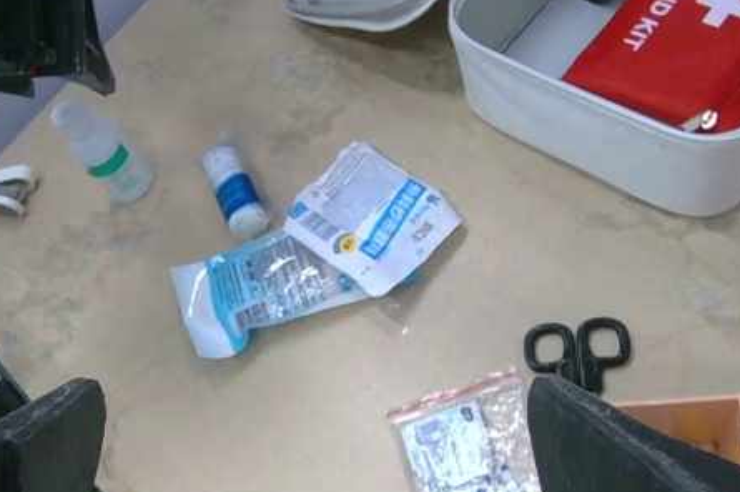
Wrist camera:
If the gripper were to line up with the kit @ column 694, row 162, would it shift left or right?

Should be right.

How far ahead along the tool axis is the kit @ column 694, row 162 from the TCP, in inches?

Looks like 9.6 in.

